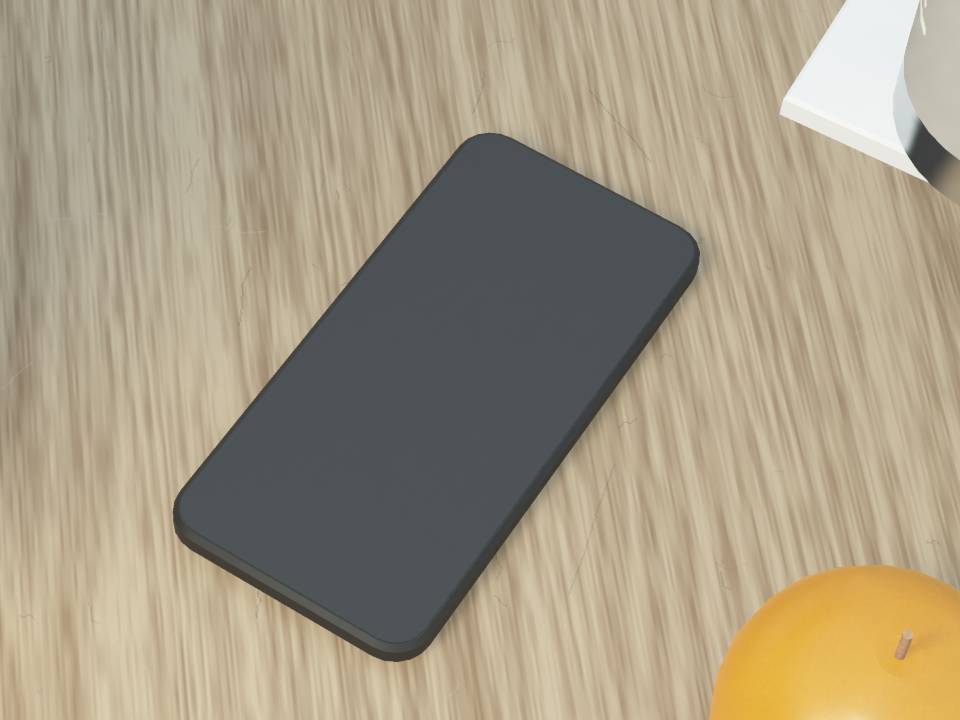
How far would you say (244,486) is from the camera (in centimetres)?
75.7

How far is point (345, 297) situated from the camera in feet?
2.603

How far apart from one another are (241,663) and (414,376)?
0.311 feet

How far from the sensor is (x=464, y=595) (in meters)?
0.750

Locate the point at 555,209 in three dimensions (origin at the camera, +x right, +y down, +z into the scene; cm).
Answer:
(2.1, -4.2, 81.5)

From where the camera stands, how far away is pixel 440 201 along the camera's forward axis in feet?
2.670

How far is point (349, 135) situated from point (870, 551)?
0.194 m

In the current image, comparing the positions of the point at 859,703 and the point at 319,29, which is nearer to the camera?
the point at 859,703

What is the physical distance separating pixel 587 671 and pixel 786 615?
0.076 metres

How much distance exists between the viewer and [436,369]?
782mm

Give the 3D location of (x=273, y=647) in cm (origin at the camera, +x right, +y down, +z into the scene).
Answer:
(-5.3, 7.4, 74.1)

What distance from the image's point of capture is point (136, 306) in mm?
797

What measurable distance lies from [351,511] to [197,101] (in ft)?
0.490

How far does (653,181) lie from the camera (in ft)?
2.734

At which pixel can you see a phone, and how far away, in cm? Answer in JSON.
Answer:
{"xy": [436, 396], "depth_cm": 77.7}

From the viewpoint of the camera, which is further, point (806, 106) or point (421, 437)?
point (421, 437)

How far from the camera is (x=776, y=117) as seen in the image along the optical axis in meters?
0.850

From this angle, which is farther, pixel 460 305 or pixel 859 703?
pixel 460 305
